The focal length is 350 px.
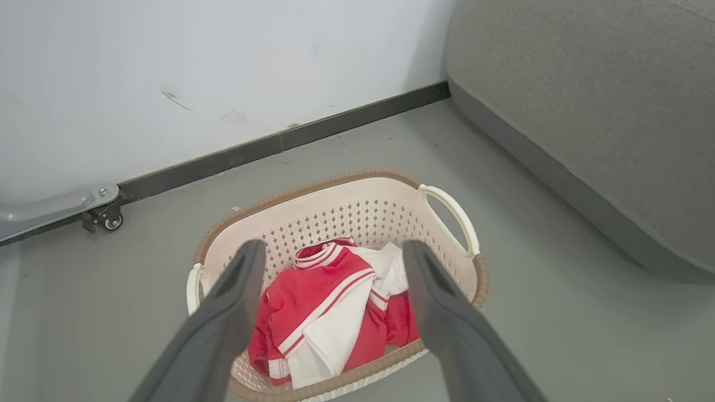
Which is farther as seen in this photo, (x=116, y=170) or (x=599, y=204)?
(x=116, y=170)

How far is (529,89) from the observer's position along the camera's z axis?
51.8cm

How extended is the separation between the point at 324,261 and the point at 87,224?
41.9 cm

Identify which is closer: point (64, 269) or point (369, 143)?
point (64, 269)

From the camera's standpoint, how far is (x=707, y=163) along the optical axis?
351 millimetres

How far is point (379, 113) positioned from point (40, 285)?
0.695 metres

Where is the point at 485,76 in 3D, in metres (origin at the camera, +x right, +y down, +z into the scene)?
(0.212, -0.208, 0.590)

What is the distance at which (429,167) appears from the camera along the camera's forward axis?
68.3 cm

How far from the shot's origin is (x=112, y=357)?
1.479 ft

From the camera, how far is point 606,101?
1.388 ft

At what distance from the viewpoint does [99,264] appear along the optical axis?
21.60 inches

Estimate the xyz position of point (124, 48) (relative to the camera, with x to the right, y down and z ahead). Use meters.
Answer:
(-0.327, -0.215, 0.466)

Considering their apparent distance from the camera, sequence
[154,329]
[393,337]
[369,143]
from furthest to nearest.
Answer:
[369,143] → [154,329] → [393,337]

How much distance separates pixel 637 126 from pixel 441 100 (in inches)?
18.45

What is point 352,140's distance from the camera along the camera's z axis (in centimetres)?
73.9

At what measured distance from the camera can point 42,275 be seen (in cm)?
53.5

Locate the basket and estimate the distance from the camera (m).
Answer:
(348, 212), 0.484 m

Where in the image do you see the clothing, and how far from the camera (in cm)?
(320, 304), 41.2 cm

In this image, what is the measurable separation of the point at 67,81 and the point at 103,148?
12.0cm
